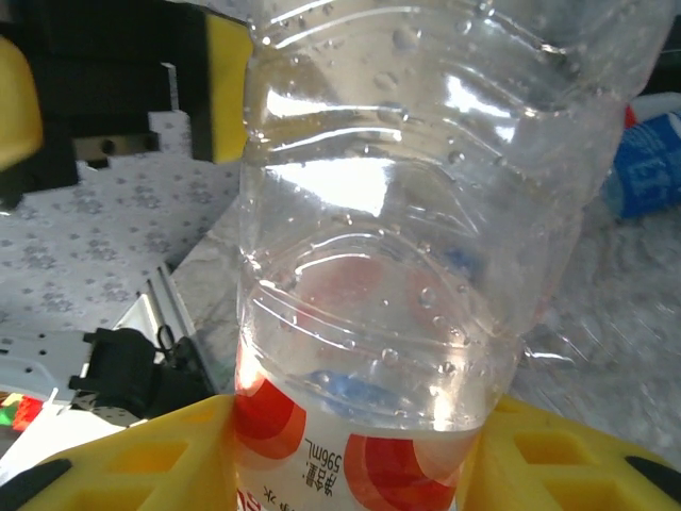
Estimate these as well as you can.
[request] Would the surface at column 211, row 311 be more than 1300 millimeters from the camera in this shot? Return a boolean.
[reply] False
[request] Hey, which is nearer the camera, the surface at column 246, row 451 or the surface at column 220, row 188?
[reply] The surface at column 246, row 451, I think.
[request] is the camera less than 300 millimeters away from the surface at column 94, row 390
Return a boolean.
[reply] False
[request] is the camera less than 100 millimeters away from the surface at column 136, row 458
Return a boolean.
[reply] True
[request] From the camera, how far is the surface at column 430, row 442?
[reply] Roughly 62 millimeters.
